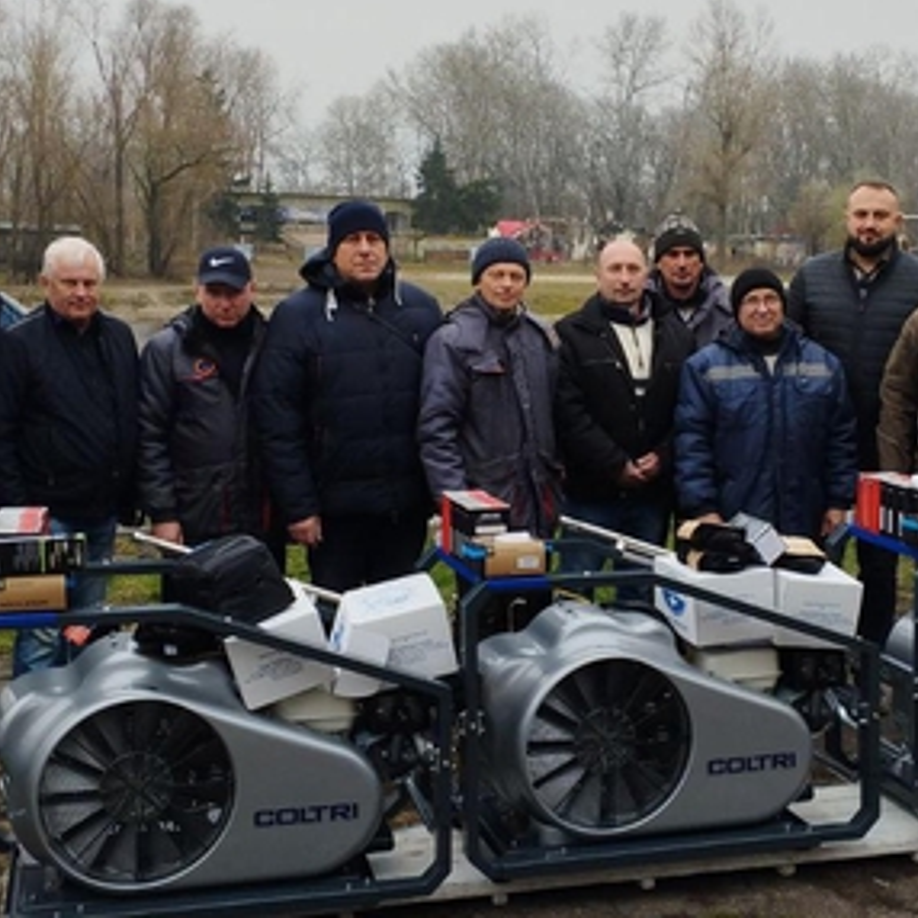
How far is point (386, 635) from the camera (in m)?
3.428
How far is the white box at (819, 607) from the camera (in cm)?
369.5
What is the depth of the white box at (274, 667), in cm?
327.7
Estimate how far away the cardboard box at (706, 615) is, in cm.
365.6
